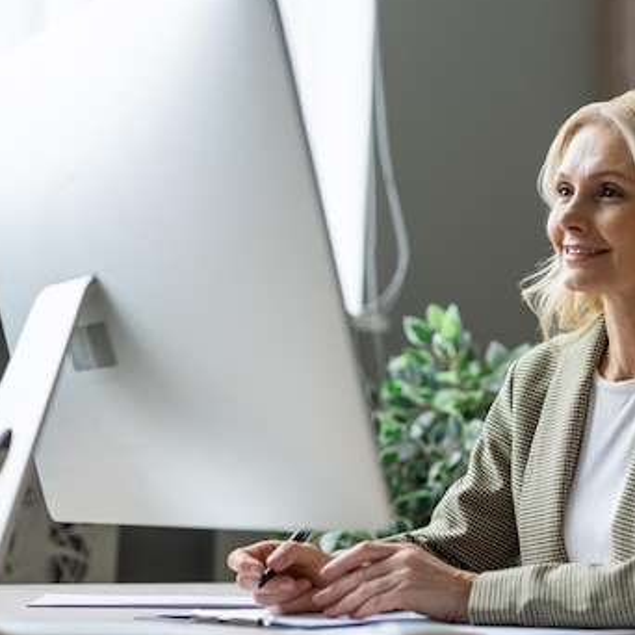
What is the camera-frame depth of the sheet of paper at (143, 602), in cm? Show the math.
Edge pixels: (33, 599), (255, 602)
Real size across the line of sight ≈ 21.5 cm
Apparent size = √((255 - 33)² + (602 - 599)²) = 222 px
Focal length ≈ 1520 px
Distance = focal length × real size / apparent size = 1520 × 21.5 / 222 = 147.2 cm
